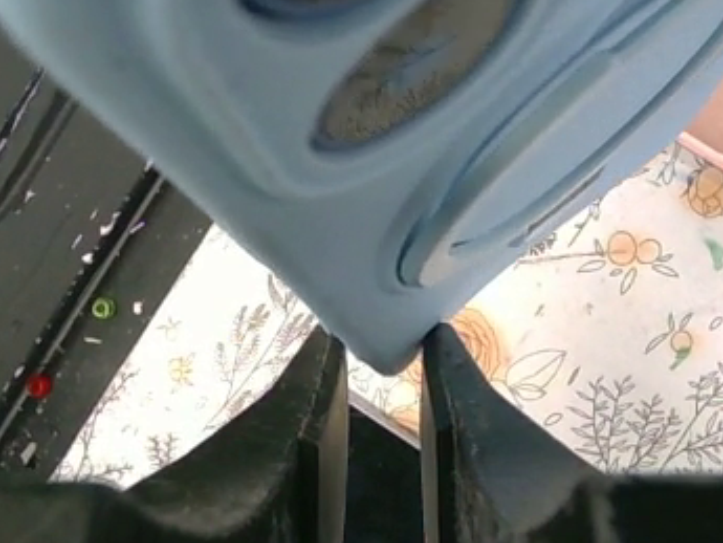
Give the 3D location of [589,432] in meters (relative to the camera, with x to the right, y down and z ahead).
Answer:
(0.089, 0.062, 0.317)

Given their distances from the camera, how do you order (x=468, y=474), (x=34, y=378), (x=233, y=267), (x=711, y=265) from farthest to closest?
(x=34, y=378) → (x=233, y=267) → (x=711, y=265) → (x=468, y=474)

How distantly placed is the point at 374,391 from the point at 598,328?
91 mm

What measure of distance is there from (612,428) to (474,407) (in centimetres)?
23.5

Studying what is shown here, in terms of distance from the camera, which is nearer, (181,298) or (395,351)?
(395,351)

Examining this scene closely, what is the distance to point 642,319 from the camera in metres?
0.312

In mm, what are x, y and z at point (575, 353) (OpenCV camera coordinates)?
(83, 31, 316)

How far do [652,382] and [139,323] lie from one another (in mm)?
208

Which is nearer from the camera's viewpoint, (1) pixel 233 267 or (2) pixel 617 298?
(2) pixel 617 298

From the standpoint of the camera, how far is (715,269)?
30.6 centimetres

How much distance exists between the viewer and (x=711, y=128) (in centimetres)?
29.9

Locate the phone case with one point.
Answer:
(110, 24)

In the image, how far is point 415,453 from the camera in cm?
32.0

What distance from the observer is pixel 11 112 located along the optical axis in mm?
341

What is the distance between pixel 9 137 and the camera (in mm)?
344

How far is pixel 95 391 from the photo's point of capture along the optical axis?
0.350 metres

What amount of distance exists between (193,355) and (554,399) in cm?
14.6

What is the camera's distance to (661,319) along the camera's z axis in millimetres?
311
